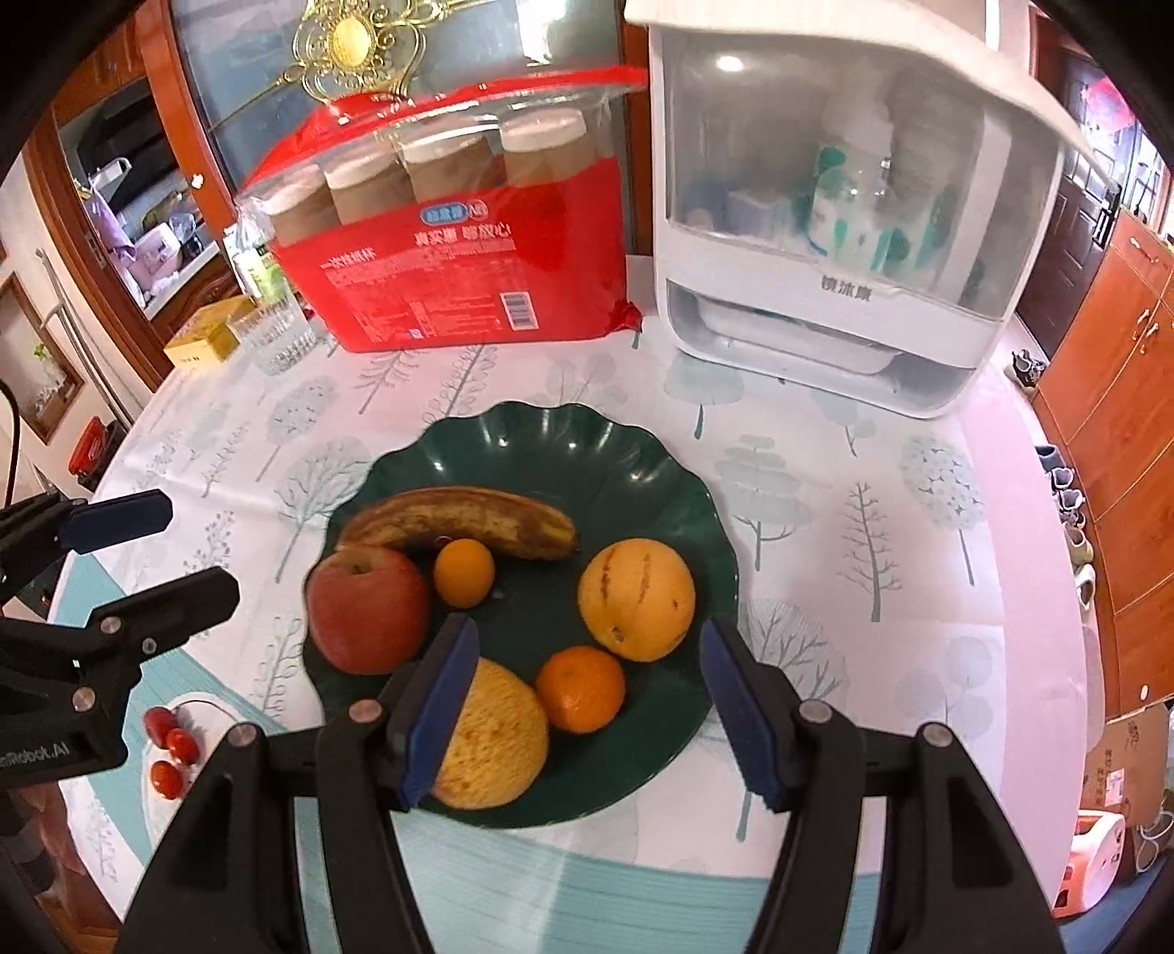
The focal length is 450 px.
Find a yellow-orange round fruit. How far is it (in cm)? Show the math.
Location: (637, 596)
Edge pixels: (586, 565), (688, 629)
Apparent span = sqrt((688 - 586)**2 + (629 - 565)**2) = 120 px
True span ~ 5.2 cm
Depth = focal length * true span / apparent span = 450 * 5.2 / 120 = 19.5 cm
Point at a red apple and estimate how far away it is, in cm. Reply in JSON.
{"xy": [367, 615], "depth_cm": 18.0}
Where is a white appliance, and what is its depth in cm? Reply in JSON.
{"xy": [838, 205], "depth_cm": 18.5}
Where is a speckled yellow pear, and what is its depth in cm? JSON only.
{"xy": [498, 740], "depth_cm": 14.0}
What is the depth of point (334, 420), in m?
0.331
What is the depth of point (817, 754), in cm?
6.3
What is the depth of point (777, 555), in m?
0.235
